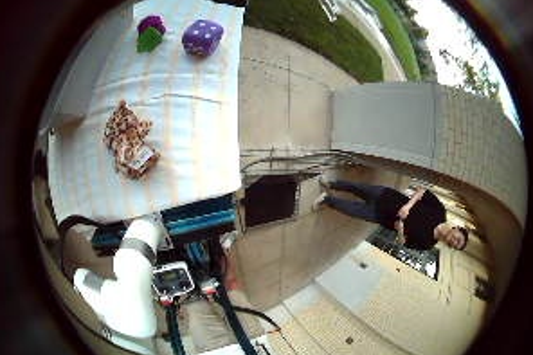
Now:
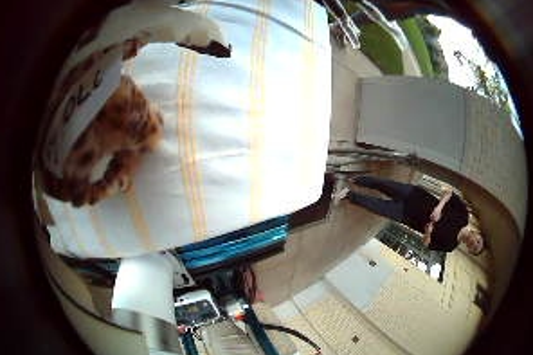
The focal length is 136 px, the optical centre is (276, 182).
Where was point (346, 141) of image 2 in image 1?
[320, 149]
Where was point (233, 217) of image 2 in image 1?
[189, 193]
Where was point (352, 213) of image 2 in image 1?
[331, 216]
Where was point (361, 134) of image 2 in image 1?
[334, 141]
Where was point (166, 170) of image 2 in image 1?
[162, 172]
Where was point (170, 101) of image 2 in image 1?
[162, 146]
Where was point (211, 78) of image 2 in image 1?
[176, 136]
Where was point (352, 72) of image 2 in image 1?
[324, 86]
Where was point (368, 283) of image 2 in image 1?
[359, 285]
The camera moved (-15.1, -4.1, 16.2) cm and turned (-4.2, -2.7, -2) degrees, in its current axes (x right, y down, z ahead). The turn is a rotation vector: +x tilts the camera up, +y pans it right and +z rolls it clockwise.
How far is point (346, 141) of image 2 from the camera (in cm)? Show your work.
Same point in image 1: (320, 149)
Lens distortion: too large to triangulate
Depth ~ 135.3 cm
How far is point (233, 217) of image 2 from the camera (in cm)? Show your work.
Same point in image 1: (189, 193)
Lens distortion: too large to triangulate
Depth ~ 14.4 cm
